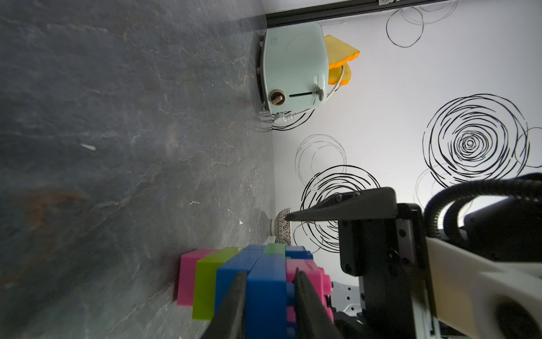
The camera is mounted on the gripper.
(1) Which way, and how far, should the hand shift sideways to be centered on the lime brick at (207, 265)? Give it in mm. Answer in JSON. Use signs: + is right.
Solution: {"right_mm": -38}
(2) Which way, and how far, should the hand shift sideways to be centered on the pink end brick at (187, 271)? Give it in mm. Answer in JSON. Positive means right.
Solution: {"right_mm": -59}
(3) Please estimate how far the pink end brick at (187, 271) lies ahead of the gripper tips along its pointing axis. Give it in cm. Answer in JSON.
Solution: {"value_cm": 3.0}
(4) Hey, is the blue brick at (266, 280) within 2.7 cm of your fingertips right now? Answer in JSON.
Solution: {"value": true}
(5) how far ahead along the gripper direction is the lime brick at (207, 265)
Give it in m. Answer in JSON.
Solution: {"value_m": 0.017}
